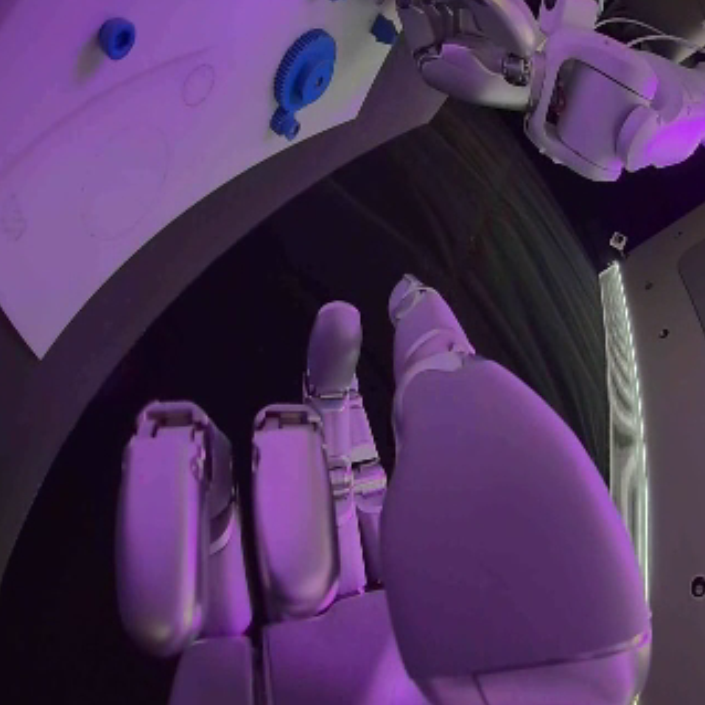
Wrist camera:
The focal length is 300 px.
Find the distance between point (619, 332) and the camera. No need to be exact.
1.64 m
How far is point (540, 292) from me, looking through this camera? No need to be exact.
1.22 m
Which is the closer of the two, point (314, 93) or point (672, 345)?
point (314, 93)
